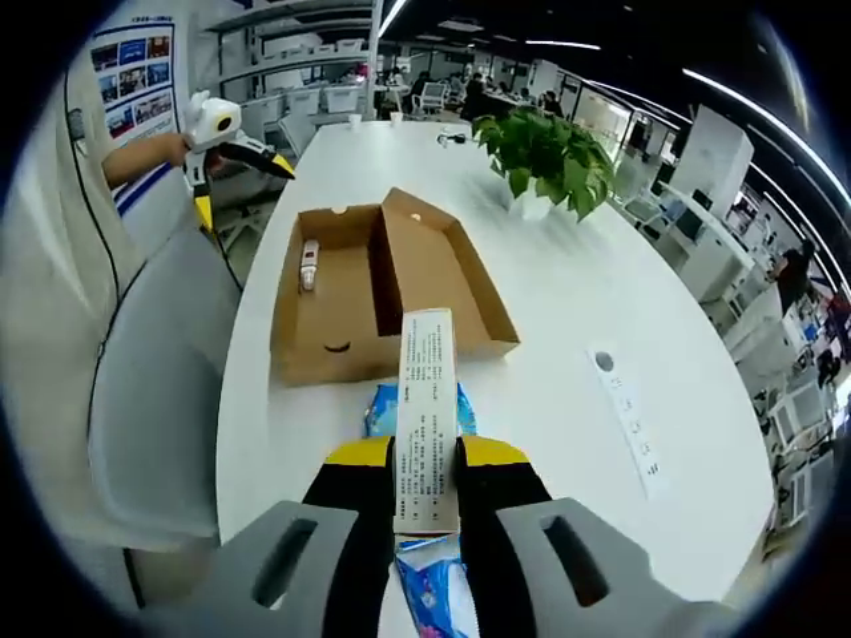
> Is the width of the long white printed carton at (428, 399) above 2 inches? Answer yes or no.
No.
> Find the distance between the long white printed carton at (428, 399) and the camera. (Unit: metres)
It's 0.124 metres away.
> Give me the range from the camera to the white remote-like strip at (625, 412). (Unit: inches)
It's roughly 13.5 inches from the lens.
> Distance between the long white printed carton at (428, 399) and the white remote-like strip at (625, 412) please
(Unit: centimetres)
39.9 centimetres or so.
